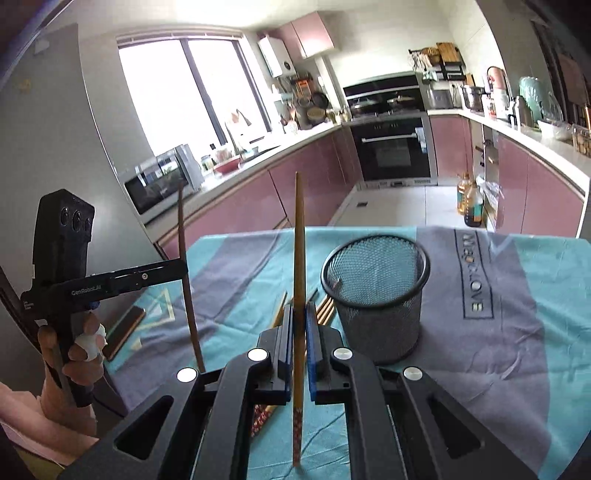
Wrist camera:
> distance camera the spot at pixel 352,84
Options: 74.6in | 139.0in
74.6in
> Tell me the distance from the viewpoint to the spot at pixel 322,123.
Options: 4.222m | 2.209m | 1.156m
2.209m
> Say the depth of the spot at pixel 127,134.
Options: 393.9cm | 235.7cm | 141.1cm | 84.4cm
84.4cm
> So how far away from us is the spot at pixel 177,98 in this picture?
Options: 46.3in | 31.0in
46.3in
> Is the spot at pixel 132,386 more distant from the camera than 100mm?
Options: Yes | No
Yes
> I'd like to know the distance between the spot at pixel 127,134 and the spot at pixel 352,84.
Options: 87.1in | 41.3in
87.1in
